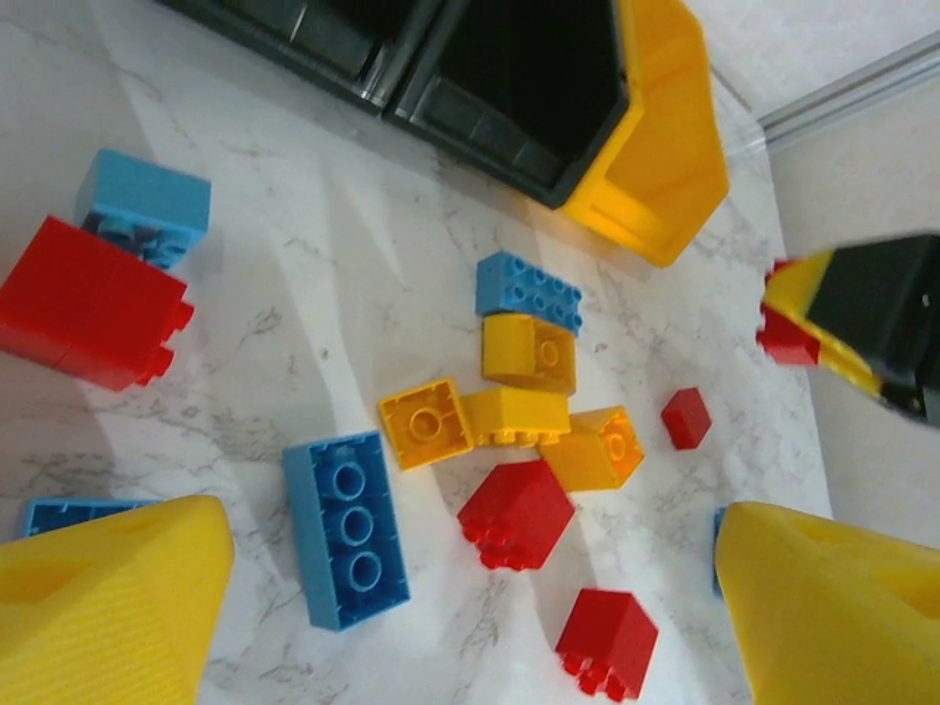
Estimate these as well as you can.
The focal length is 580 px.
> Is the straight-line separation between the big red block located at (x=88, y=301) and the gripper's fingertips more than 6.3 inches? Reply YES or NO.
NO
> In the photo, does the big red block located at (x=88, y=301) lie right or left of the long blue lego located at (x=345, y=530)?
left
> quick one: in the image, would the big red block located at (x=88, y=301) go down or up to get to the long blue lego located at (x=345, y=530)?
down
